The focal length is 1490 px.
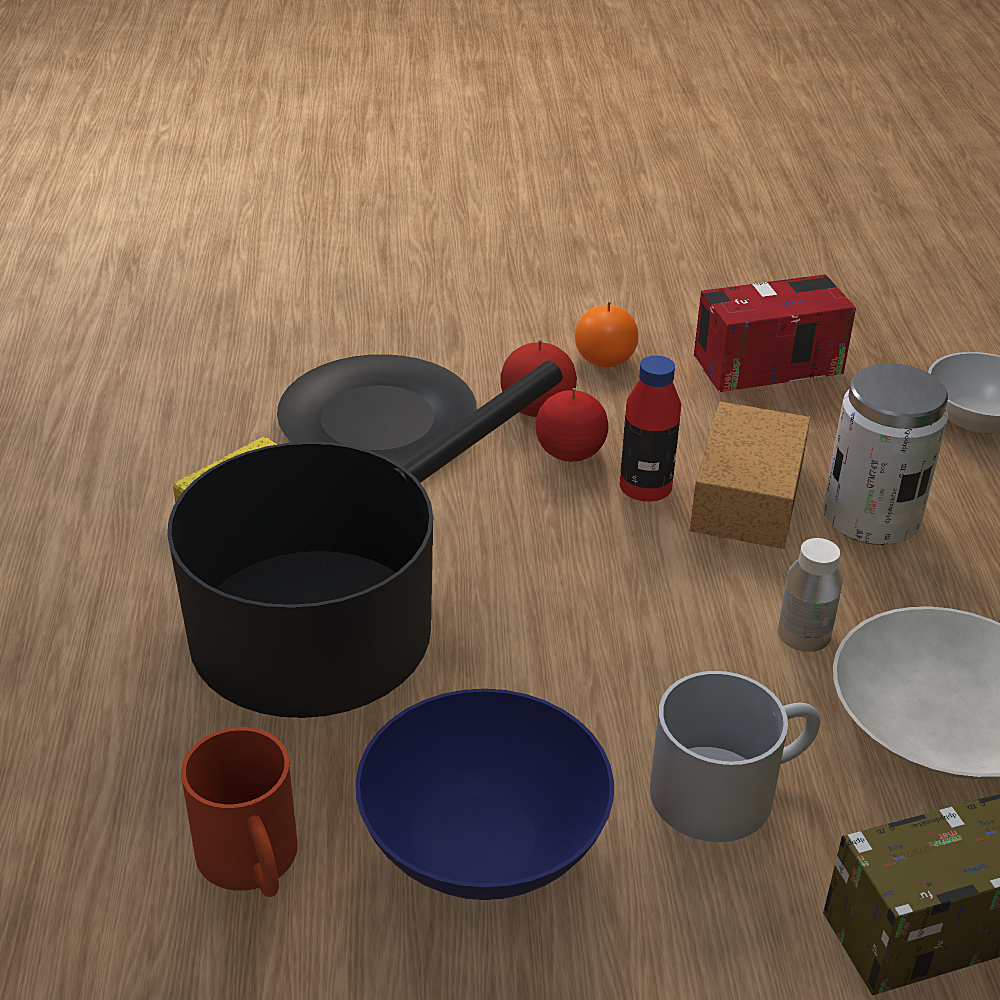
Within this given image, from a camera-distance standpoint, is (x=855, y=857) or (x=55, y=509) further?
(x=55, y=509)

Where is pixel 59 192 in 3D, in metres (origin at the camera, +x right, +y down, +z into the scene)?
(-0.532, -0.372, 1.797)

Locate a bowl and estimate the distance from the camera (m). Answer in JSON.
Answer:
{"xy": [484, 792], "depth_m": 1.063}

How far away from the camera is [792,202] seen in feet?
5.938

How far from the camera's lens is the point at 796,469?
1.288m

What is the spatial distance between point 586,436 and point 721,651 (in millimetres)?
259

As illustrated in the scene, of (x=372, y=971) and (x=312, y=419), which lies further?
(x=312, y=419)

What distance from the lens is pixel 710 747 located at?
1101mm

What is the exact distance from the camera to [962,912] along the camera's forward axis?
91.5 cm

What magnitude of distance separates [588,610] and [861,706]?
233 millimetres

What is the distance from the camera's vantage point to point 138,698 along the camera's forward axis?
1.136 m

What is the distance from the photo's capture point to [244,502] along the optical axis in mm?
1216

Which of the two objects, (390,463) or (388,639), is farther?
(390,463)

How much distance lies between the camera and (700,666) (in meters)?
1.174

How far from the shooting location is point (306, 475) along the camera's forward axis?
122.3cm

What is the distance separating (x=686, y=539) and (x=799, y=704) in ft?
0.916

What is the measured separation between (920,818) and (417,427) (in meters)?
0.641

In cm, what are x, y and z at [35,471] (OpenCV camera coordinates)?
(-42.4, -2.6, 135.9)
